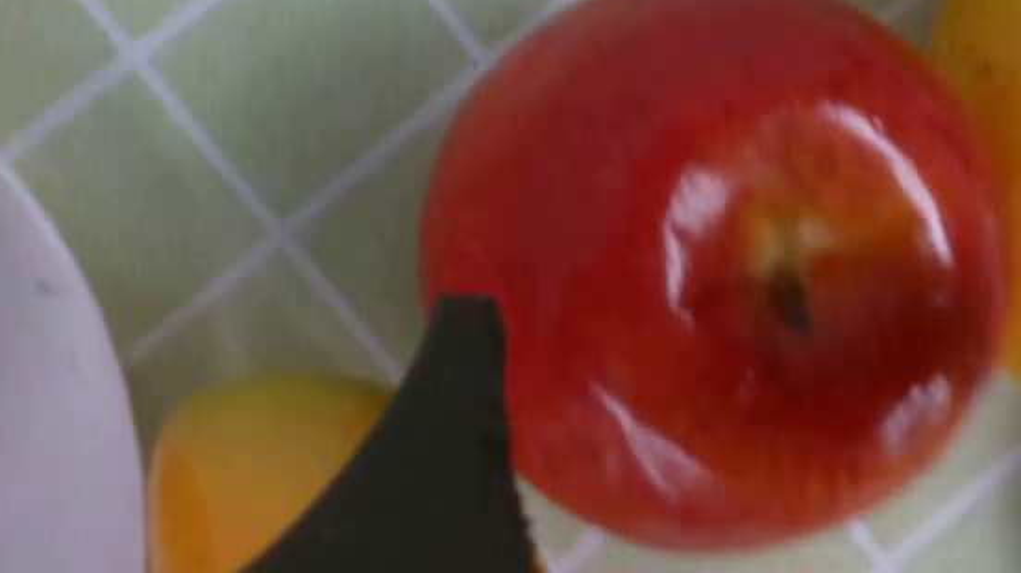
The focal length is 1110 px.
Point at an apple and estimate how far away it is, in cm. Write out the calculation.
Pixel: (722, 204)
Edges: (578, 3), (864, 508)
Apparent size = √((864 − 578)² + (508 − 3)²) = 580 px
Physical size ≈ 7.5 cm
Distance from the camera = focal length × physical size ÷ apparent size = 1110 × 7.5 ÷ 580 = 14.4 cm
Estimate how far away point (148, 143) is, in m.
0.199
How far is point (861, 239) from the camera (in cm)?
13.7
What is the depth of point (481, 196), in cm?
14.8
